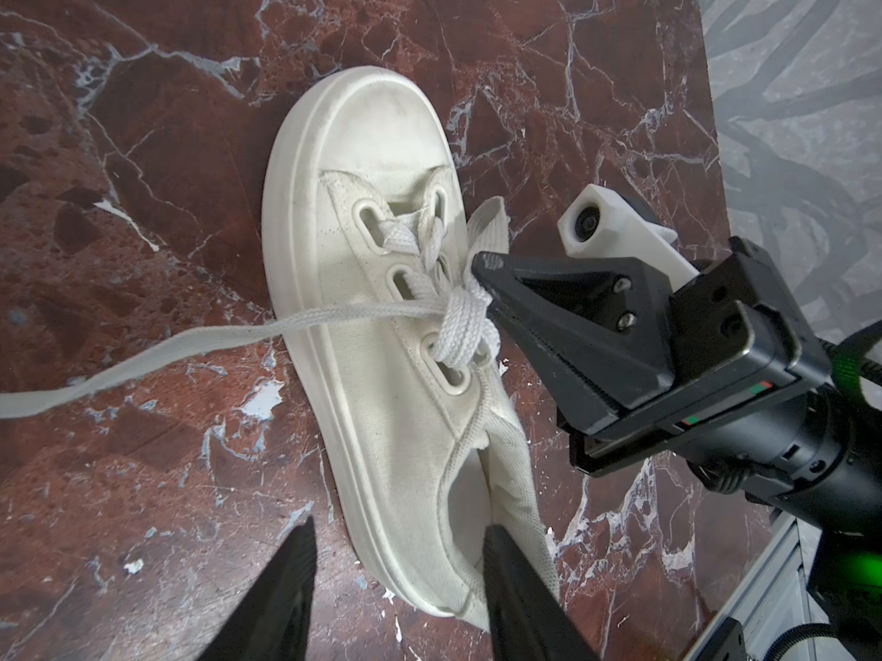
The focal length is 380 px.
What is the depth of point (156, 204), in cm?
16.7
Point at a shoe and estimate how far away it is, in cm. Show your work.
Location: (364, 234)
Edges: (360, 67), (438, 615)
Span in pixels = sqrt((438 - 360)**2 + (615 - 67)**2) = 554 px
Actual span ~ 23.1 cm
Depth = focal length * actual span / span in pixels = 380 * 23.1 / 554 = 15.8 cm
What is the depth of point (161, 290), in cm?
16.6
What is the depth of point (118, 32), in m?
0.163
